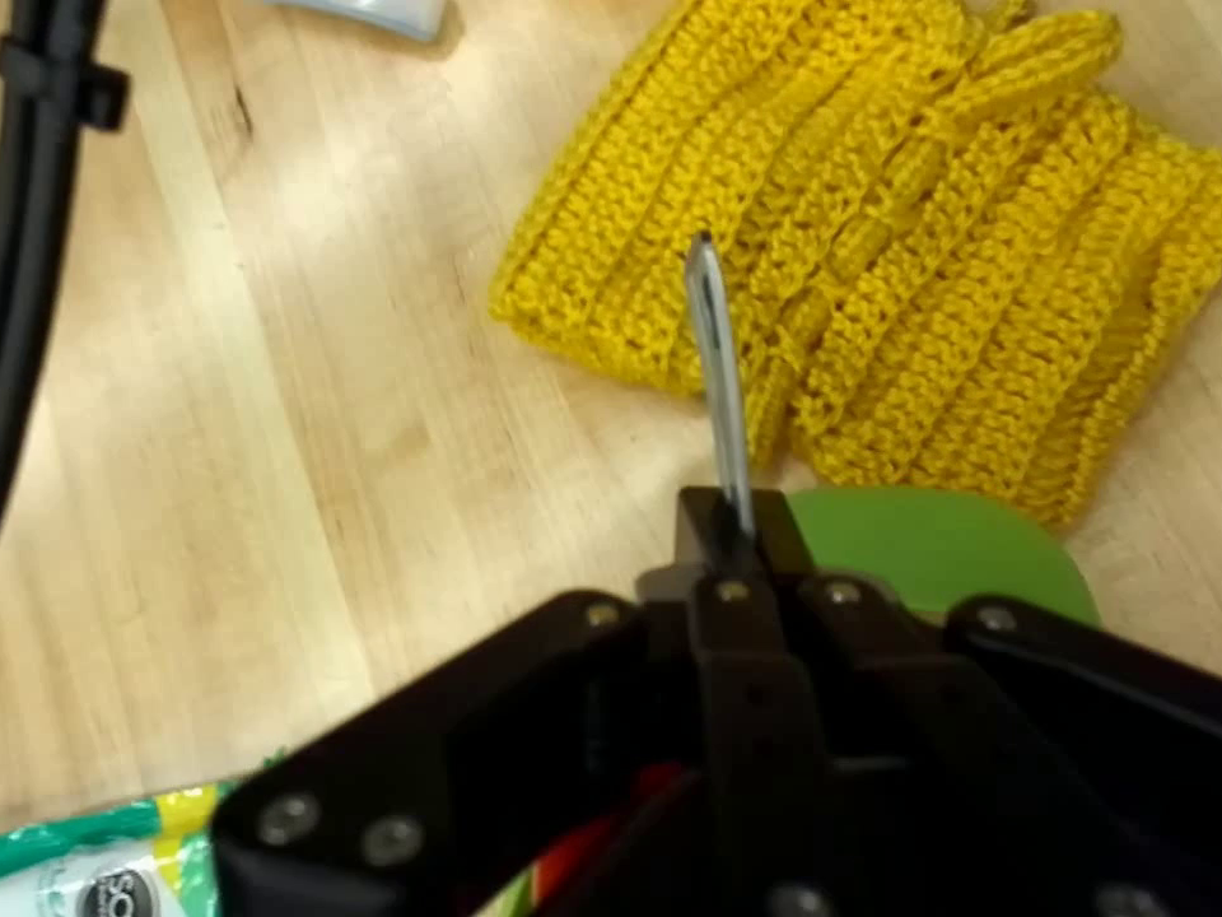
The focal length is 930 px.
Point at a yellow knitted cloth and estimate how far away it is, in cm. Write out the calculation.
Position in the image: (979, 237)
Opposite edges: (619, 73), (1162, 356)
Size in pixels = √((1162 - 619)² + (356 - 73)²) = 612 px
Physical size ≈ 18.7 cm
Distance from the camera = focal length × physical size / size in pixels = 930 × 18.7 / 612 = 28.4 cm
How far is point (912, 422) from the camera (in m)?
0.285
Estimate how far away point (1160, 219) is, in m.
0.274
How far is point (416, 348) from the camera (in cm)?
35.7
